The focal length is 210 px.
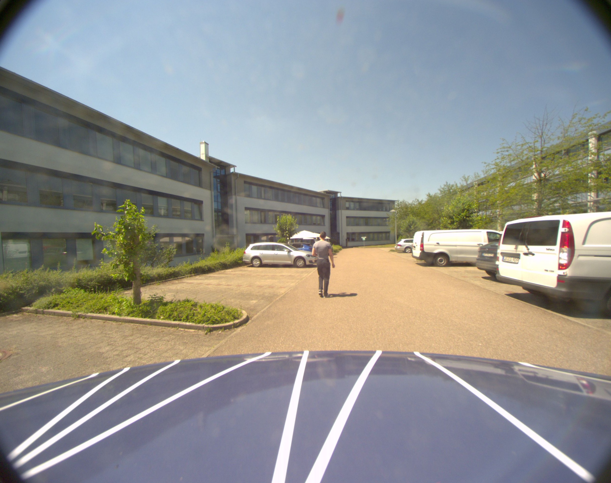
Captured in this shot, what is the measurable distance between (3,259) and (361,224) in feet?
144

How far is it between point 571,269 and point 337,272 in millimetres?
8088

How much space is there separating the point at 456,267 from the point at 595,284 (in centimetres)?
833

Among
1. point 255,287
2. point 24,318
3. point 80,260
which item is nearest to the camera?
point 24,318

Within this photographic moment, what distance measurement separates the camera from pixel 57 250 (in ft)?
36.8

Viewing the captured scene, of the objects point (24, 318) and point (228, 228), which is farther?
point (228, 228)

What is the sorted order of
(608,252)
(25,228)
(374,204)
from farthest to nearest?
(374,204) > (25,228) > (608,252)

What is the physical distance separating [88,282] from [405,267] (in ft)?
42.9

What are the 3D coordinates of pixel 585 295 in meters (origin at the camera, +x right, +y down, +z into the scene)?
(4.71, 0.88, 3.63)

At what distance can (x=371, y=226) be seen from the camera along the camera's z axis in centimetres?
4605

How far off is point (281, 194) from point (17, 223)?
78.7 feet

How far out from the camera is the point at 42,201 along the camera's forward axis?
35.1 ft

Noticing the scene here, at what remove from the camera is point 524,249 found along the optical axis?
455cm

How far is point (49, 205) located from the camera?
1097cm

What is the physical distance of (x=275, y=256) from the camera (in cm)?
1250

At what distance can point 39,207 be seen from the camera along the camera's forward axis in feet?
34.7

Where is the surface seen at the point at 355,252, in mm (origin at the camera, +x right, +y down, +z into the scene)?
(5890, 1036, 25774)

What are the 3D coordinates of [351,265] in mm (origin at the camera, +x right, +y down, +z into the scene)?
(2779, 1371, 13386)

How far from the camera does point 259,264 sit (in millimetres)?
12709

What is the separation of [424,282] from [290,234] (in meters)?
9.06

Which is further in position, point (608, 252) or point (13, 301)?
point (13, 301)

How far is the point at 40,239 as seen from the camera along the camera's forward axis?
10461 millimetres

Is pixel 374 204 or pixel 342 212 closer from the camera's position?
pixel 342 212
